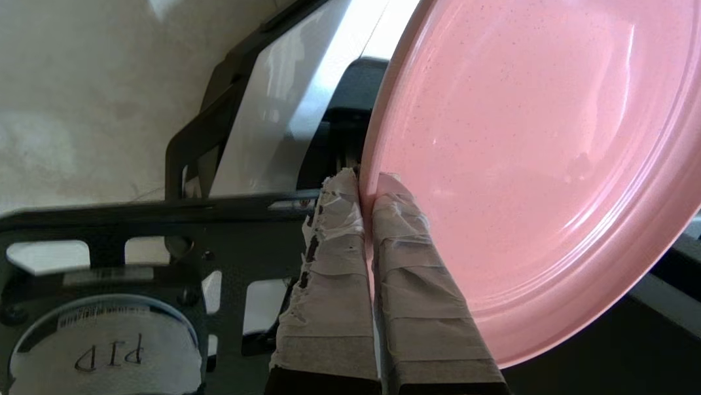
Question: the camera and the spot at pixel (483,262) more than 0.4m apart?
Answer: No.

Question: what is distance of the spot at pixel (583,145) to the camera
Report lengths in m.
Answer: 0.205

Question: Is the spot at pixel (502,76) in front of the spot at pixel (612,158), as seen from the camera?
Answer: Yes.

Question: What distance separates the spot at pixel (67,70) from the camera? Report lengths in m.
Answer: 0.557

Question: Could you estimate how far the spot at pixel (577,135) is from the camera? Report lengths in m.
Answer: 0.200

